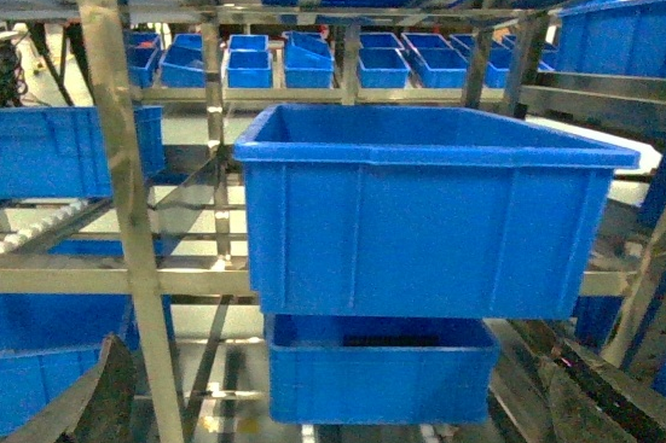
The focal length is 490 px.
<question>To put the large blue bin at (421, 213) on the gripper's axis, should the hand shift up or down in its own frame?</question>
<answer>It's down in the gripper's frame.</answer>
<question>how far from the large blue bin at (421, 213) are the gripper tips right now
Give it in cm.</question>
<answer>The gap is 35.8 cm.</answer>
